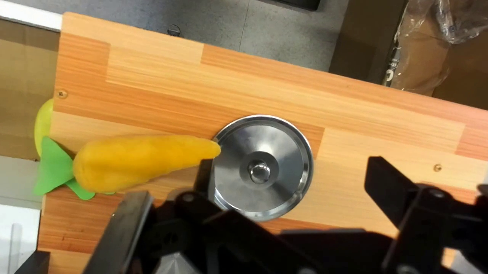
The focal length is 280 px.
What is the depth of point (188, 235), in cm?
10.4
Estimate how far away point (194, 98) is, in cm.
23.6
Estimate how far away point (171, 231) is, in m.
0.10
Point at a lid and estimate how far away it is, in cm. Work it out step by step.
Pixel: (263, 190)
Endpoints: (263, 115), (263, 221)
Apparent span = 221 − 115 = 106 px
Actual span ≈ 9.9 cm
Depth = focal length × actual span ÷ apparent span = 280 × 9.9 ÷ 106 = 26.2 cm
